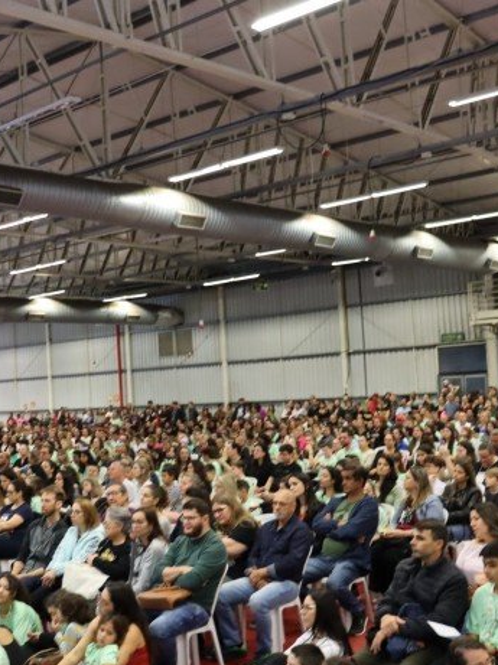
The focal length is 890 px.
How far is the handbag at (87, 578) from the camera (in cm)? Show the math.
Endpoints: (64, 571), (103, 586)
True size ≈ 30.2 cm
Size in pixels = √((103 - 64)² + (586 - 571)²) = 42 px
Depth = focal length × true size / size in pixels = 890 × 30.2 / 42 = 640.0 cm
